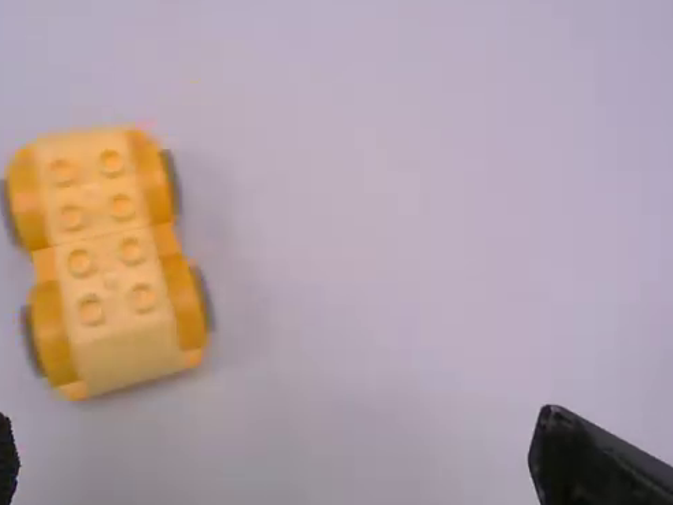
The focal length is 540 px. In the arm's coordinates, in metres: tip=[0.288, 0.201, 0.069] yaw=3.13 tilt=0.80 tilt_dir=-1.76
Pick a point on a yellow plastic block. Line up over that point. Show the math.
Yellow plastic block: pixel (116, 308)
Going straight down, the gripper lands at: (218, 434)
Offset right in the image ≈ -0.036 m
Offset up in the image ≈ 0.038 m
Image right, in the arm's axes = (cos(yaw), sin(yaw)) = (cos(3.13), sin(3.13)) = (-1.000, 0.012)
Image up, in the arm's axes = (-sin(yaw), cos(yaw)) = (-0.012, -1.000)
Move = offset right * image right + offset up * image up = -0.036 * (-1.000, 0.012) + 0.038 * (-0.012, -1.000) = (0.036, -0.038) m
Goal = tip + move = (0.288, 0.201) + (0.036, -0.038) = (0.324, 0.163) m
Distance to move = sqrt(0.036^2 + (-0.038)^2) = 0.052 m
Lined up to begin with (within 0.02 m)? 0.052 >= 0.02, so no
